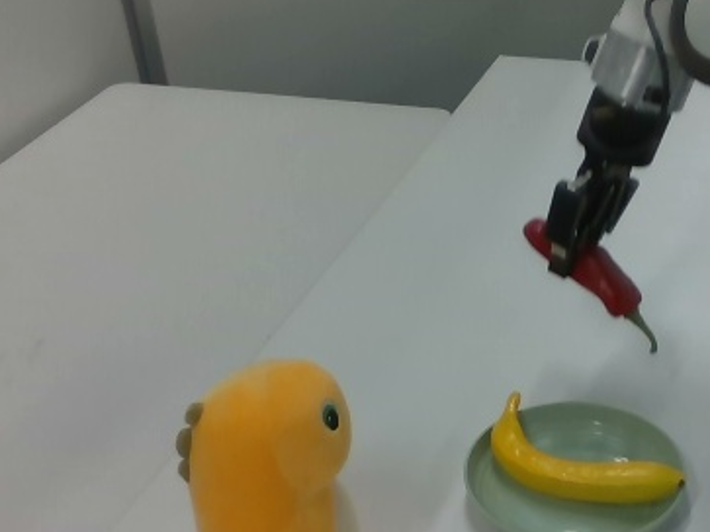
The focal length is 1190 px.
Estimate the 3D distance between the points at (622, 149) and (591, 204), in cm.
6.1
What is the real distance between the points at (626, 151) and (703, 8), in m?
0.184
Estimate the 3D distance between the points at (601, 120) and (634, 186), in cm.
11.4
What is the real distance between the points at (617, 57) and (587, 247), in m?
0.193
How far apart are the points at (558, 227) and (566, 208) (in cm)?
2.6
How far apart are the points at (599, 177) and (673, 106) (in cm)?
8.8
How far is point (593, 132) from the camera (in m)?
1.071
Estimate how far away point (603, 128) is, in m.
1.064
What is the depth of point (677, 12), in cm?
92.5
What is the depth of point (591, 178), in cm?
107.6
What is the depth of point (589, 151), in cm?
107.7
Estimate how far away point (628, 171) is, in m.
1.128
